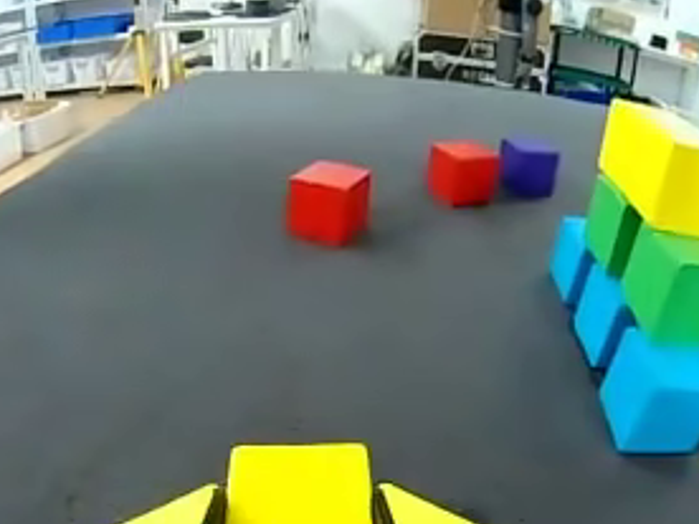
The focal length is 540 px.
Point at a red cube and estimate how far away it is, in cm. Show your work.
Pixel: (327, 208)
Edges: (324, 243), (332, 162)
Apparent span = √((332 - 324)² + (243 - 162)²) = 81 px
True span ≈ 4.0 cm
Depth = focal length · true span / apparent span = 540 · 4.0 / 81 = 26.7 cm
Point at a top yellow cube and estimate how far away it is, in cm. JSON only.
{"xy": [664, 163], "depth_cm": 13.8}
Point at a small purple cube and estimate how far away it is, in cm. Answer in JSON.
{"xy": [530, 165], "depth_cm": 31.2}
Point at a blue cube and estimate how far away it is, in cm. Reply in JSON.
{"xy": [664, 393], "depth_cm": 13.3}
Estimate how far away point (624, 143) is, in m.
0.166
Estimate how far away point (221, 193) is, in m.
0.307
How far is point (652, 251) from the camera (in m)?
0.146
